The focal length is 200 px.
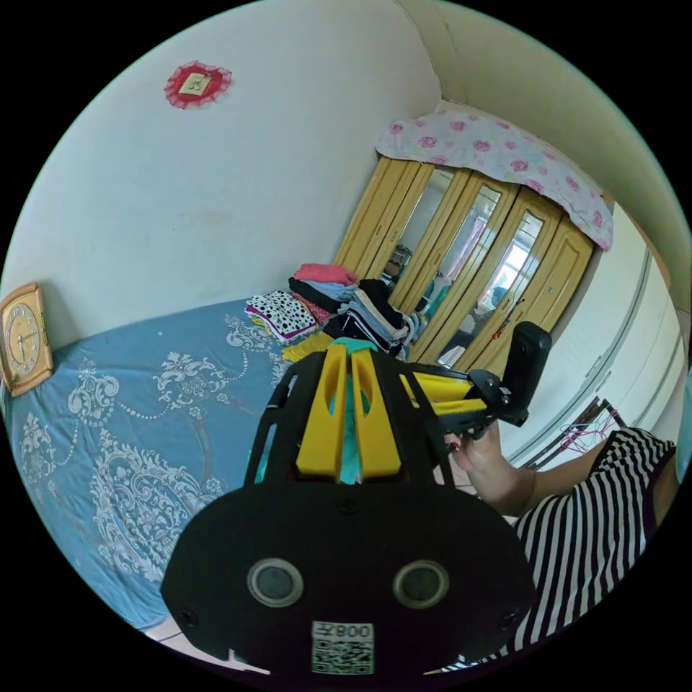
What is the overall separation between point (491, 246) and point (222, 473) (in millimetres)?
2457

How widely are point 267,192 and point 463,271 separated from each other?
1811mm

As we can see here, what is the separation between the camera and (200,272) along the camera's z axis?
1085mm

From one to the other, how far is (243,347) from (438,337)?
70.56 inches

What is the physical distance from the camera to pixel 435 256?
175.4 centimetres

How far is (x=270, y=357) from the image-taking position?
3.895 feet

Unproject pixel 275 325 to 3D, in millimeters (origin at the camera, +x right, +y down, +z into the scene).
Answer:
(-497, -187, 1306)

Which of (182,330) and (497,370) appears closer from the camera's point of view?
(182,330)

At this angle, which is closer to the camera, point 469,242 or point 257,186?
point 257,186

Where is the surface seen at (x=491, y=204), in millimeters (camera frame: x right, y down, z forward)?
(1325, -1392, 1311)

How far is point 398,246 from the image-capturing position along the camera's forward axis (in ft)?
6.240

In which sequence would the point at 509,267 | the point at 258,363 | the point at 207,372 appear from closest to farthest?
1. the point at 207,372
2. the point at 258,363
3. the point at 509,267

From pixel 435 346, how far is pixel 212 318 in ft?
6.693

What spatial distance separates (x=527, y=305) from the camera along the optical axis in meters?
1.437

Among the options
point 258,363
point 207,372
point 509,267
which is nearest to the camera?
point 207,372

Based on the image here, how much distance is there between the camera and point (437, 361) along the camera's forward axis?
205.2cm

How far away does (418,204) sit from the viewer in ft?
5.337

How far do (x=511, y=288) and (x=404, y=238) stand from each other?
1.159 m

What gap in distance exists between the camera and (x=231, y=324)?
1.253 metres

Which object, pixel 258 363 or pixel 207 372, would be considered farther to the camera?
pixel 258 363

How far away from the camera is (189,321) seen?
42.41 inches

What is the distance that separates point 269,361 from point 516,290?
2.150m

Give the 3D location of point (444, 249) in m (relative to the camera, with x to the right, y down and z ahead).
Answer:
(0.910, -0.994, 1.685)
